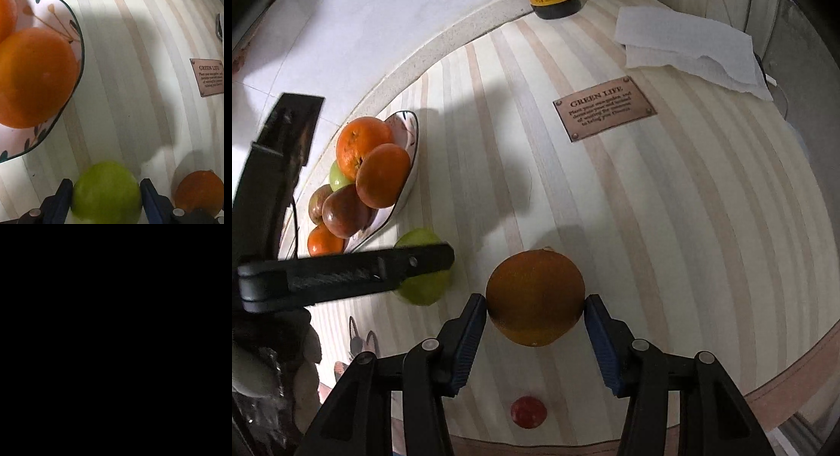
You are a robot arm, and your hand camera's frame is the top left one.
is the green apple near <107, 207> closer than 6 in to the camera
True or false? true
How much distance separates the camera from the surface at <149, 186>, in inches? roughly 3.8 in
Quick one: depth of the surface at <0, 31>, in inches? roughly 2.8 in
Given the surface at <22, 123> and the surface at <223, 209>, return the one farther from the camera. the surface at <223, 209>
Which of these two is further from the camera: the surface at <92, 152>, the surface at <223, 110>? the surface at <223, 110>
Is the gap between the camera and the surface at <25, 80> smaller than 2 in? True or false? false
